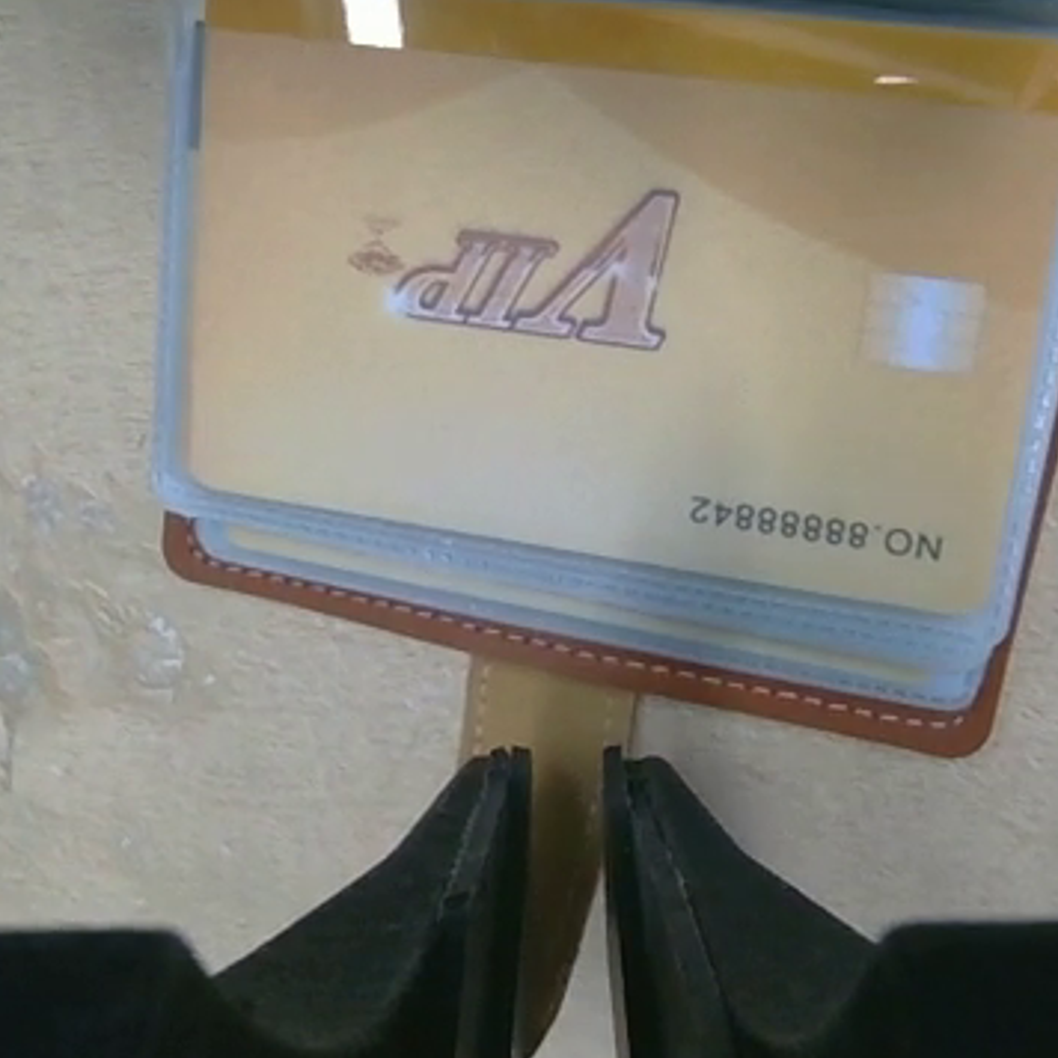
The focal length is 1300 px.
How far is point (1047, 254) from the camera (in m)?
0.120
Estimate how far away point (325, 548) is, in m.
0.151
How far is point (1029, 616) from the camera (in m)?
0.145
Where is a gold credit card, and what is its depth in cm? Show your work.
Pixel: (619, 292)
Edge pixels: (191, 255), (1038, 327)
Size in pixels = √((1038 − 191)² + (327 − 255)²) = 850 px
Physical size ≈ 9.0 cm
Depth = focal length × physical size / size in pixels = 1300 × 9.0 / 850 = 13.8 cm
